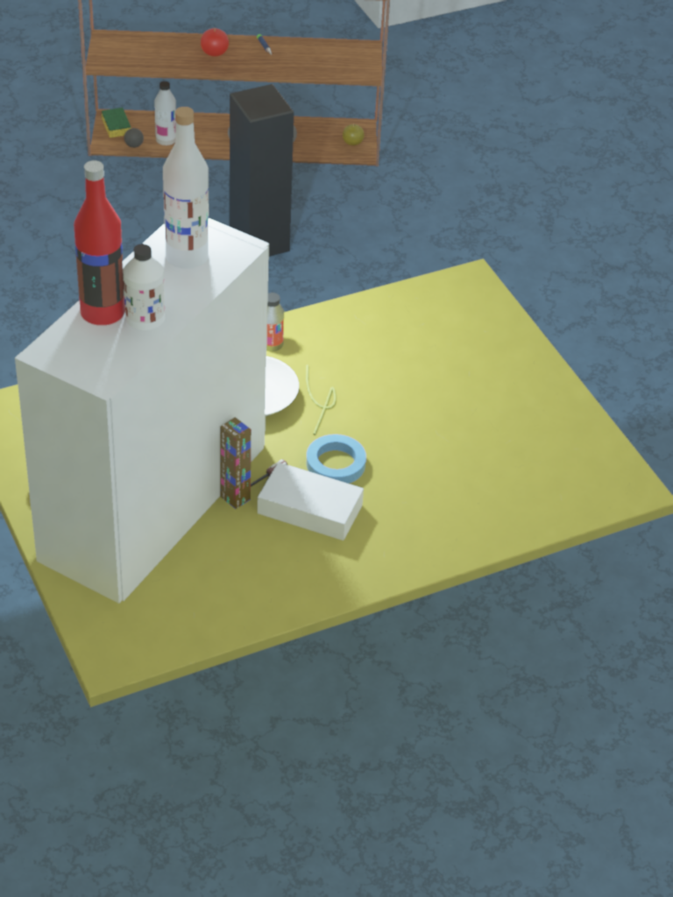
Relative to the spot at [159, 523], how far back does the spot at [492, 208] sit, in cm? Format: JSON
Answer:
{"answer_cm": 192}
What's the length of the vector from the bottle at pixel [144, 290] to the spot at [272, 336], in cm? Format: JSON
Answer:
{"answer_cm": 78}
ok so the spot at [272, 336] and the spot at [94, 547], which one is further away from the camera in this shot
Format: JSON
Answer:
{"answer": "spot at [272, 336]"}
